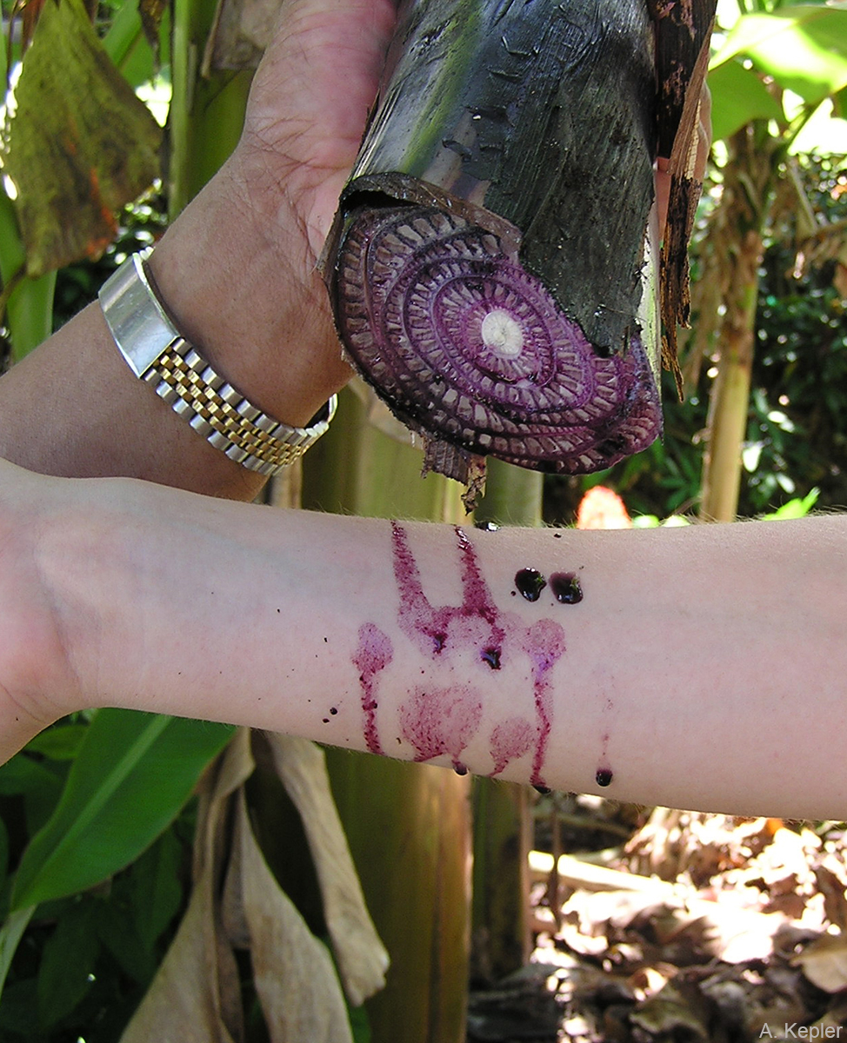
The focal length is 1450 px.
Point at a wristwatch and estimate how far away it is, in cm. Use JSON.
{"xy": [197, 376], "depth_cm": 35.0}
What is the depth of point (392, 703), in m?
0.280
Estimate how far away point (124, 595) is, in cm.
27.1
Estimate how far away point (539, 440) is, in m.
0.284
